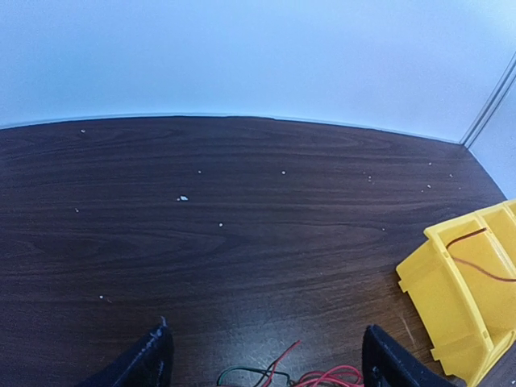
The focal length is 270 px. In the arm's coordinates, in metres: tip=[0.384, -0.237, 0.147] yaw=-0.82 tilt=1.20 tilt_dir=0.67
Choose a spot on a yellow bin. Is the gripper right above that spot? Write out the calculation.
Yellow bin: at (466, 308)
Going straight down, the gripper lands at: (232, 378)
Gap right in the picture: about 0.203 m
Gap up in the picture: about 0.036 m
Picture right, in the arm's axes = (cos(yaw), sin(yaw)) = (cos(-0.82), sin(-0.82)) = (0.682, -0.731)
Picture up, in the arm's axes = (-sin(yaw), cos(yaw)) = (0.731, 0.682)
Move = gap right * picture right + gap up * picture up = 0.203 * (0.682, -0.731) + 0.036 * (0.731, 0.682) = (0.165, -0.124) m
Goal = tip + move = (0.384, -0.237) + (0.165, -0.124) = (0.549, -0.361) m
Distance to move = sqrt(0.165^2 + (-0.124)^2) = 0.206 m
Lined up (within 0.02 m)? 0.206 >= 0.02, so no
